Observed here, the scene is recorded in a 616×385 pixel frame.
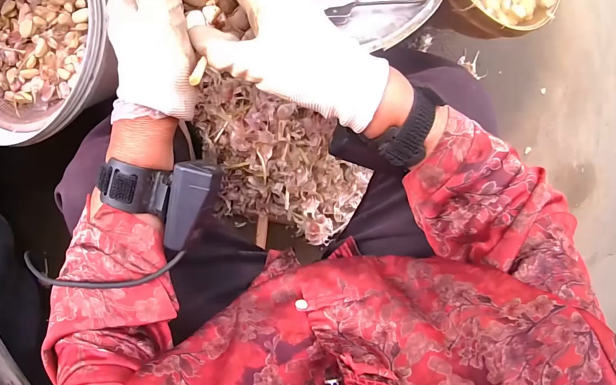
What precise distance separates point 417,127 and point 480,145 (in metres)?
0.057

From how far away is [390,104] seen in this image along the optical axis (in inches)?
8.48

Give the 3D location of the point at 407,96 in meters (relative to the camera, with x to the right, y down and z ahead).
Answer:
(0.069, -0.063, 0.220)

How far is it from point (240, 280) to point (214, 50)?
279 mm

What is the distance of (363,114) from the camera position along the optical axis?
21.8 cm

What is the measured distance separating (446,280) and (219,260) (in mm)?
254

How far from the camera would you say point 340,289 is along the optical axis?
0.289m

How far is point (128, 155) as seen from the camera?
222 millimetres

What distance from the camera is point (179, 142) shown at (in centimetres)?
62.7

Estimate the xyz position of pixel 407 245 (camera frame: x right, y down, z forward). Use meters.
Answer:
(0.119, 0.064, 0.393)

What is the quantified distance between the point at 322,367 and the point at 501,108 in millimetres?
920

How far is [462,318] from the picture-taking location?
0.214 meters

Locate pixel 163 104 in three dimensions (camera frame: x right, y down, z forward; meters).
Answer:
(-0.097, -0.060, 0.215)

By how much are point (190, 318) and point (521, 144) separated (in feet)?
3.373

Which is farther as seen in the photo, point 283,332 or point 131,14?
point 283,332

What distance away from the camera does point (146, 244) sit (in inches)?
9.73

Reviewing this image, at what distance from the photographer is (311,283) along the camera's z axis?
29.7 centimetres

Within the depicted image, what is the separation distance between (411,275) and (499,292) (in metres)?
0.088

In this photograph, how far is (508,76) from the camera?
83.7cm
